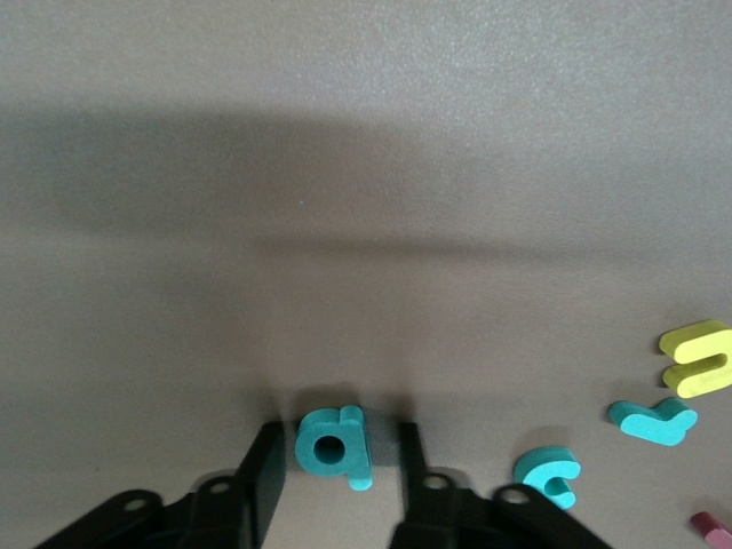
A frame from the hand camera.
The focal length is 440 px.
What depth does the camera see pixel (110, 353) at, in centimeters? 14.1
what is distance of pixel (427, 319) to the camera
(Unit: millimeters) 142
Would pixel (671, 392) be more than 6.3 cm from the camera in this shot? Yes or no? yes
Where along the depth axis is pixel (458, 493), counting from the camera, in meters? 0.113
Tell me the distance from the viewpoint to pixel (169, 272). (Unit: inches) 5.2
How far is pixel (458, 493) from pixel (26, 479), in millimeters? 152
